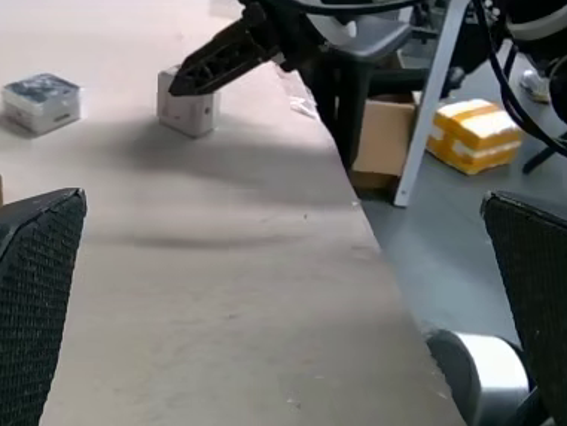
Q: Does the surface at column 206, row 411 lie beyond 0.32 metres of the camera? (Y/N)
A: N.
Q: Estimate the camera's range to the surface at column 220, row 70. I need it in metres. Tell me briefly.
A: About 0.366 metres.
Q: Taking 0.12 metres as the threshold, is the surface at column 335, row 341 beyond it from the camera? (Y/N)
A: Y.
